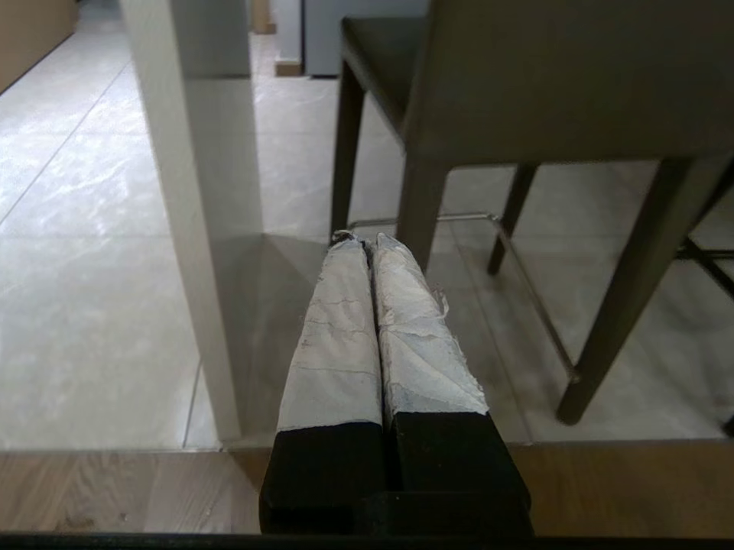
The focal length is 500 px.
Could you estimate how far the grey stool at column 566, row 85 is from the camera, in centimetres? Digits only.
49.6
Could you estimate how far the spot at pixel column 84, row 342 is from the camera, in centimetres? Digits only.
96.5
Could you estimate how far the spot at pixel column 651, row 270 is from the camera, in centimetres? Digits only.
70.4
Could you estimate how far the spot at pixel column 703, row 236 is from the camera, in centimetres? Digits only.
145.3
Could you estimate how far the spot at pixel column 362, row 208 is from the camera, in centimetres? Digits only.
141.9
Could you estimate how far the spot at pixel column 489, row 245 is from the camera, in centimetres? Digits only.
133.7
